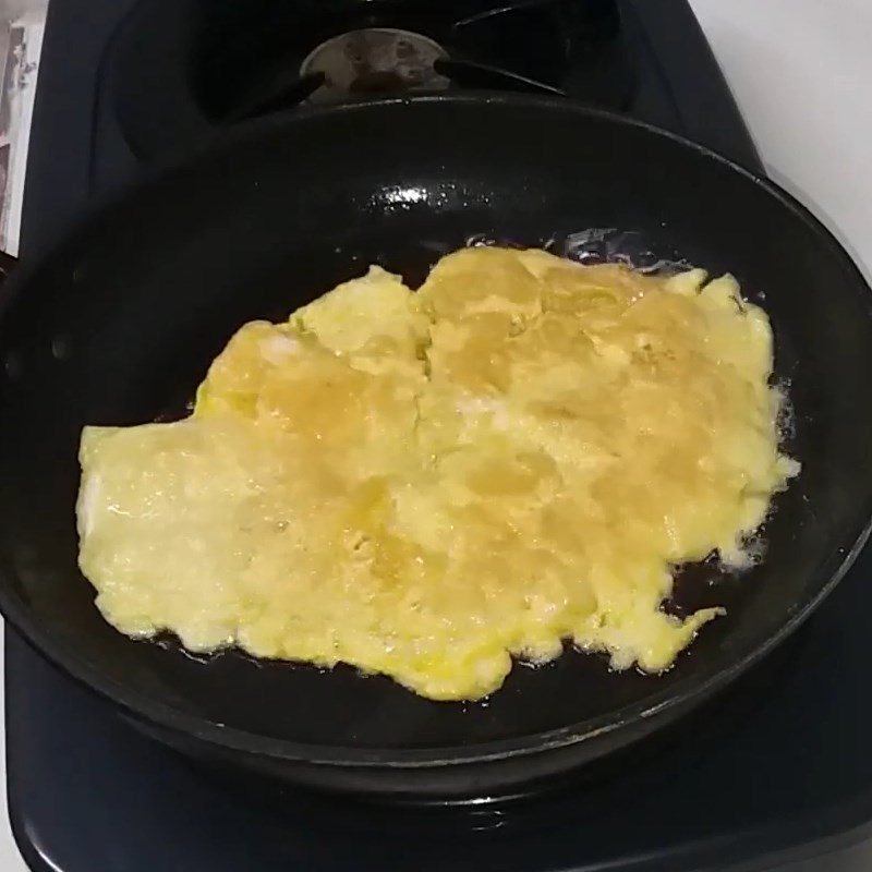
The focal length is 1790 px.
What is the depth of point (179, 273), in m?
0.69
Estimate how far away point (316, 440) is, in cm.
62.2
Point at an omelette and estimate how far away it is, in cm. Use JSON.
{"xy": [447, 476], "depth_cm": 61.4}
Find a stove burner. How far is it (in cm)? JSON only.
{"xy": [374, 64], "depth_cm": 76.2}
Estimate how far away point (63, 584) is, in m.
0.59
